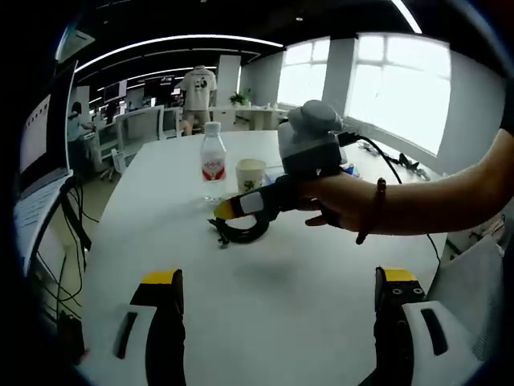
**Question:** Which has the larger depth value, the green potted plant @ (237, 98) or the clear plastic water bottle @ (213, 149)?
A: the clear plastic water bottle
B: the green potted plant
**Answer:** B

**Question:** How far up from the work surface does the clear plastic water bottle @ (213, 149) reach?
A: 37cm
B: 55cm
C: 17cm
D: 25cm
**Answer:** C

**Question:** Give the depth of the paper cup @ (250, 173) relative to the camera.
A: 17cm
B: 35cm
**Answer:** B

